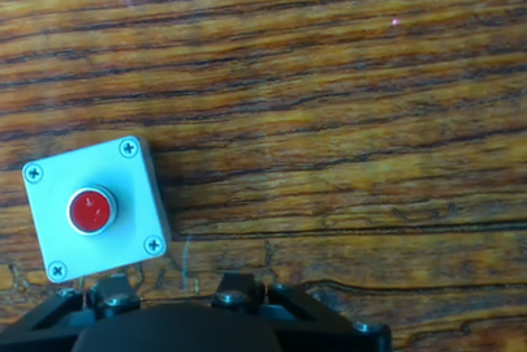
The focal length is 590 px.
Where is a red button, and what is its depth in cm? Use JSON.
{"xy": [91, 205], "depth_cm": 32.9}
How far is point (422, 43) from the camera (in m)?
0.413
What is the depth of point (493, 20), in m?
0.410
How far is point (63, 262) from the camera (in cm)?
34.0
